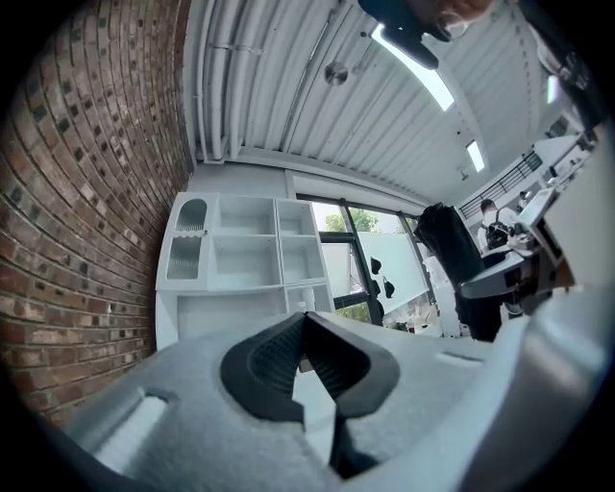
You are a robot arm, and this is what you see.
Please determine whether the surface at (328, 185) is closer to the camera than the surface at (311, 262). Return a boolean.
=> False
Tell me how far it is between the surface at (396, 188) and the surface at (328, 185). Report lengths in feet. Number only.
=> 5.3
From the camera, how far is the surface at (396, 188), in feet? Number only.
=> 8.3
Of the two, the surface at (345, 273) and the surface at (364, 195), which one is farther back?
=> surface at (364, 195)
how far away is the surface at (388, 176) from the camera in this shot
Report lengths in feet. Number only.
=> 7.7
